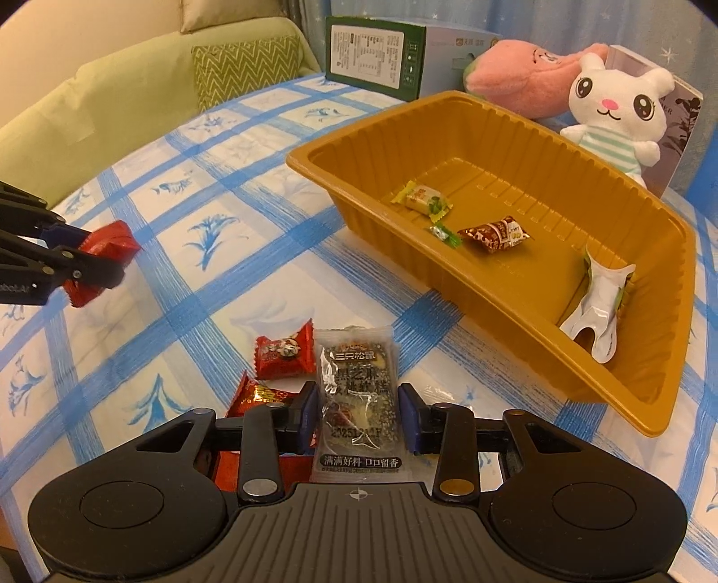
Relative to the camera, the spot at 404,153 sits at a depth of 10.6 in.
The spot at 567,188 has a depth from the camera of 9.6 in.
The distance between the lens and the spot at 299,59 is 40.8 in.
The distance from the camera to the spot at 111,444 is 6.1 in.
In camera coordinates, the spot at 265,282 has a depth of 8.9 in.
